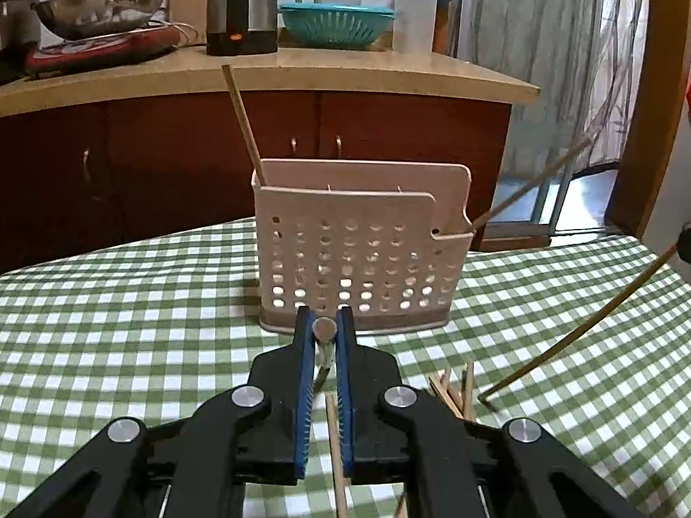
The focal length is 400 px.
Grasp planning: width of the pale perforated utensil holder?
Answer: 17.6 centimeters.
Quick one: depth of the pale perforated utensil holder?
Answer: 30.1 centimeters.
